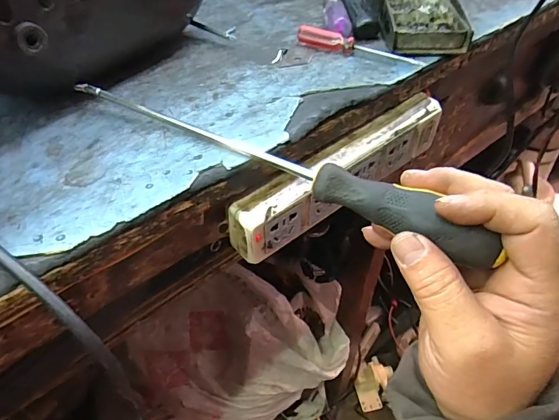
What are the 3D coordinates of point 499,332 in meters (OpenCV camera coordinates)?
(0.107, 0.060, 0.207)

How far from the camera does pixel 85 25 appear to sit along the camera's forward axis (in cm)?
31.0

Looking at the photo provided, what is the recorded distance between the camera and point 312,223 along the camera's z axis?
0.335 m

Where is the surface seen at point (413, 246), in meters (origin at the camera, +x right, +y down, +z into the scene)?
(0.070, 0.019, 0.219)

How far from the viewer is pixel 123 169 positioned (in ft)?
0.889

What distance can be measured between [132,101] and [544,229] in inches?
11.43

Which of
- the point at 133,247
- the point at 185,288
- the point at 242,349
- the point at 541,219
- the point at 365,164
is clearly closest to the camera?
the point at 541,219

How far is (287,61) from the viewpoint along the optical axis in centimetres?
37.6

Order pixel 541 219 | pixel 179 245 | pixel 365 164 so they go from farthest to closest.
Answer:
pixel 365 164 → pixel 179 245 → pixel 541 219

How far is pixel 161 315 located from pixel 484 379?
1.985 ft

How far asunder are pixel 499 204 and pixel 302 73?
211 millimetres

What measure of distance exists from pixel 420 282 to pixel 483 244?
0.037 m

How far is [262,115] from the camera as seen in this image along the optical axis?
12.26 inches

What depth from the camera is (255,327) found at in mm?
725

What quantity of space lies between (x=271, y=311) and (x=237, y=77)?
47.8 cm

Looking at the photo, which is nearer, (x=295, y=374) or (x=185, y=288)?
(x=185, y=288)

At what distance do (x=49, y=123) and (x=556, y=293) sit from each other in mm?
341

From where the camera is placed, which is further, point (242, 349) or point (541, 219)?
point (242, 349)

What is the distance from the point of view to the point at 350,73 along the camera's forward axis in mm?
352

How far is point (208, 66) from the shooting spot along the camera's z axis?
0.374 metres

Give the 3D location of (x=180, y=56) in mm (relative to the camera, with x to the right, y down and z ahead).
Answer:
(-91, -141, 389)

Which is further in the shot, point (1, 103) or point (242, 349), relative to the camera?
point (242, 349)

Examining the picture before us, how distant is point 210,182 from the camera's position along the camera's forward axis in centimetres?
26.6
